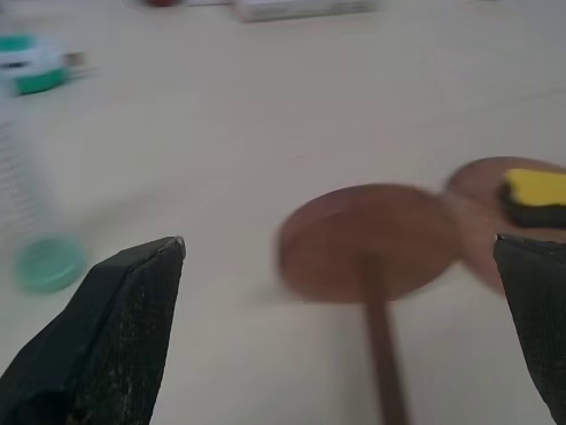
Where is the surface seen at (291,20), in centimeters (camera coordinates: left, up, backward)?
(-1.0, 23.7, -55.4)

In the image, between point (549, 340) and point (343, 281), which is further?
point (343, 281)

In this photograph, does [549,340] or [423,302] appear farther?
[423,302]

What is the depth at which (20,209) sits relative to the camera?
8.88 inches

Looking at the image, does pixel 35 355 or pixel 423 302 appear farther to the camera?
pixel 423 302

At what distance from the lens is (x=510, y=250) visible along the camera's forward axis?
0.094m

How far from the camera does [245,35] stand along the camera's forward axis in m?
0.520

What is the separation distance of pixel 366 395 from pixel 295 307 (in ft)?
0.195

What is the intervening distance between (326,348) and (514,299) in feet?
0.489

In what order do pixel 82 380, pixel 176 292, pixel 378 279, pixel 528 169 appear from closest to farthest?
pixel 82 380 → pixel 176 292 → pixel 378 279 → pixel 528 169

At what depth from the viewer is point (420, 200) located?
211mm

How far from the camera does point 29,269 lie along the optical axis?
24.9cm

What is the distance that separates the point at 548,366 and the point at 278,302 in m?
0.180

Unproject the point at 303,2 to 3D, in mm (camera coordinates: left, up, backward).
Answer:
(-24, 243, -521)

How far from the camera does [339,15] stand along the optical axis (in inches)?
22.47

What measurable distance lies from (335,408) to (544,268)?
154 millimetres

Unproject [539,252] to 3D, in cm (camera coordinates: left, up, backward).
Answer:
(-4.8, -0.7, -8.3)

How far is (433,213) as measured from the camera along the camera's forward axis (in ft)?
0.692

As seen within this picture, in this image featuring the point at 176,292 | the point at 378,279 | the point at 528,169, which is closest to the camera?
the point at 176,292

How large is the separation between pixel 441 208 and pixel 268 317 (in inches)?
4.17

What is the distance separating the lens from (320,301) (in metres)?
0.249

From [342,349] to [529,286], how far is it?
15.5cm

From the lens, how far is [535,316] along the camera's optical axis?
0.273 ft
